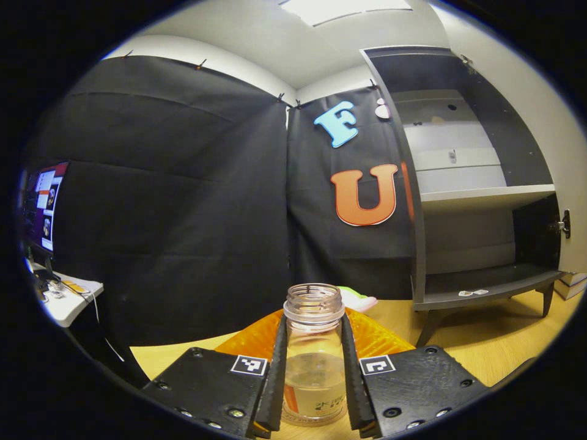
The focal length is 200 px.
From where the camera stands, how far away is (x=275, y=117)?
980 millimetres

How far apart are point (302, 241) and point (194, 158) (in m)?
0.637

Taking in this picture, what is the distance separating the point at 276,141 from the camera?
3.128 feet

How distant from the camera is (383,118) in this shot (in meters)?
0.760

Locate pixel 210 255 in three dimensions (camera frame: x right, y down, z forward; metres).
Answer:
(-0.339, 0.157, 0.719)

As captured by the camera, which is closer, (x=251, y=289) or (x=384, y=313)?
(x=384, y=313)

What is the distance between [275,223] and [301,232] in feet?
0.423

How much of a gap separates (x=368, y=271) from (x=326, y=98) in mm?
1150

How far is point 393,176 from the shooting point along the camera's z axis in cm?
67.8

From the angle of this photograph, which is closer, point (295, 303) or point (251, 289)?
point (295, 303)

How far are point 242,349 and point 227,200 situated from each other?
771 millimetres

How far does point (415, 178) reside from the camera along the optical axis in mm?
252

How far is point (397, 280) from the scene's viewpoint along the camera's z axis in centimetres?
61.2

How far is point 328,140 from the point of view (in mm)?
921

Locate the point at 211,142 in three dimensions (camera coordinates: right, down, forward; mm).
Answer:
(-372, -386, 742)

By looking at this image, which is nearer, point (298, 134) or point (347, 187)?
point (347, 187)

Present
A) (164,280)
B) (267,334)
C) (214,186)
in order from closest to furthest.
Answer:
(267,334), (164,280), (214,186)

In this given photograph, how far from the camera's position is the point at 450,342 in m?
0.210

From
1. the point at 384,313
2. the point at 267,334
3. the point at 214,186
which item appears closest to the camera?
the point at 267,334

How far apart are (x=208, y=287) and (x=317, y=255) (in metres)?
0.494

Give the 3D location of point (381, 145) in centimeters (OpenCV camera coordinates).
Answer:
(38.4, -38.3, 74.2)

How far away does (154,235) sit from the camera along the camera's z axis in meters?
0.609

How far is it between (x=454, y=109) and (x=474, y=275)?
63.4 cm
